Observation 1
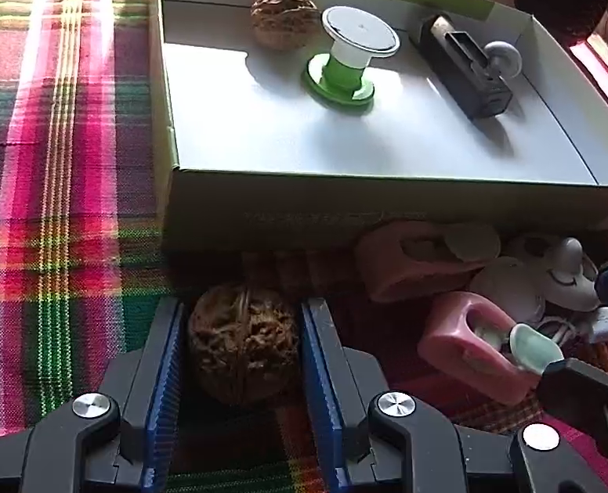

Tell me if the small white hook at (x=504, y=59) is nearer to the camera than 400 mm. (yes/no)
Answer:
Yes.
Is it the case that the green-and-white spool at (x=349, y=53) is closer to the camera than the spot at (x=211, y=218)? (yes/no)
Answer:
No.
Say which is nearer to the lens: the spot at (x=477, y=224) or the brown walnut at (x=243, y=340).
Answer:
Of the spot at (x=477, y=224) and the brown walnut at (x=243, y=340), the one in front from the camera's view is the brown walnut at (x=243, y=340).
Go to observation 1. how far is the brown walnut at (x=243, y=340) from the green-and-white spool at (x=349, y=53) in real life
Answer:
Measured point to point, the green-and-white spool at (x=349, y=53) and the brown walnut at (x=243, y=340) are 129 mm apart.
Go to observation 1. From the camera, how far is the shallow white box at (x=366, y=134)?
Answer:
The shallow white box at (x=366, y=134) sits 196 mm from the camera.
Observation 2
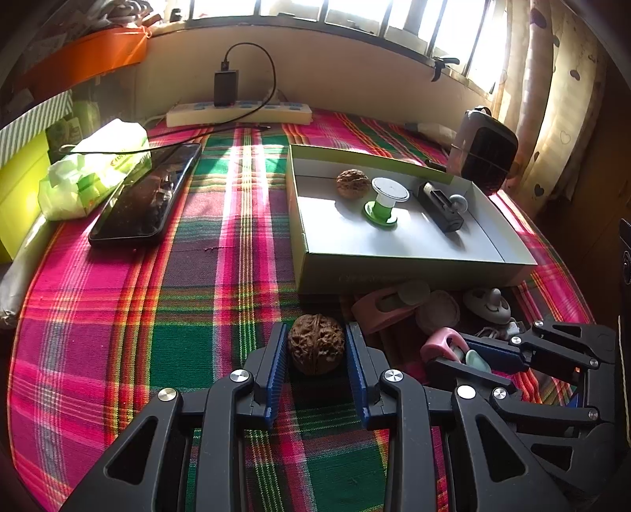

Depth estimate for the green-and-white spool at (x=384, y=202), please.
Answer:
The distance from the camera to the green-and-white spool at (x=384, y=202) is 191 mm.
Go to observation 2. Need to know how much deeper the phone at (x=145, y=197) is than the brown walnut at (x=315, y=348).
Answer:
Measured from the camera, the phone at (x=145, y=197) sits behind the brown walnut at (x=315, y=348) by 66 mm.
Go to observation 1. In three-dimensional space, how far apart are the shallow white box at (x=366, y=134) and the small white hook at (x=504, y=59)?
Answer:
The small white hook at (x=504, y=59) lies at a distance from the shallow white box at (x=366, y=134) of about 122 mm.
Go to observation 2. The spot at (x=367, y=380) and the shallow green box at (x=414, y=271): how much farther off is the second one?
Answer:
Along the optical axis, the shallow green box at (x=414, y=271) lies beyond the spot at (x=367, y=380) by 63 mm.
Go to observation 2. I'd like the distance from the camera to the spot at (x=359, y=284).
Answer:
The distance from the camera to the spot at (x=359, y=284) is 142 mm.
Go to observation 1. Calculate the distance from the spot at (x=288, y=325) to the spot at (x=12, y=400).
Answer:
The spot at (x=288, y=325) and the spot at (x=12, y=400) sit about 73 mm from each other.
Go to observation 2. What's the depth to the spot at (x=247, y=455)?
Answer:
Seen from the camera, the spot at (x=247, y=455) lies at a depth of 84 mm.
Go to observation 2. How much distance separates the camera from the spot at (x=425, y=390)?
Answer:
The spot at (x=425, y=390) has a depth from the camera of 69 mm.
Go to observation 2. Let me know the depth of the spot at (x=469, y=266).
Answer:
The distance from the camera to the spot at (x=469, y=266) is 146 mm.
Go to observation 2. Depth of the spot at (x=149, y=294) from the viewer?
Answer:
From the lens, the spot at (x=149, y=294) is about 126 mm away.
